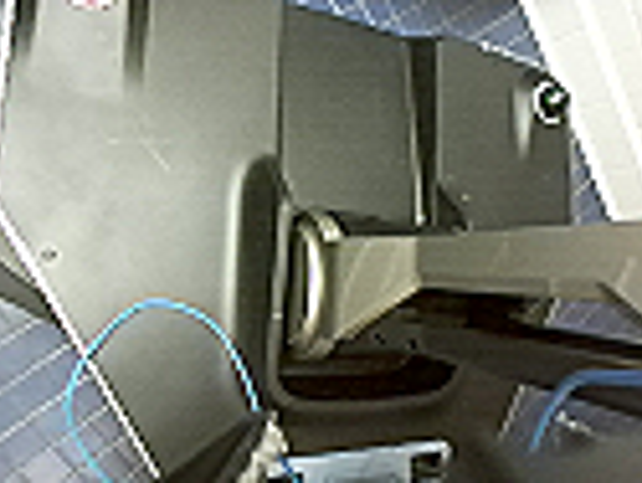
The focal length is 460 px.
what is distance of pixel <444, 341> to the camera 26.8 cm
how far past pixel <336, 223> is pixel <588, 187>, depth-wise 58.0 cm
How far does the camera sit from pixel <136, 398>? 36.3 cm
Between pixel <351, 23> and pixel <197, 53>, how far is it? 22.3 cm
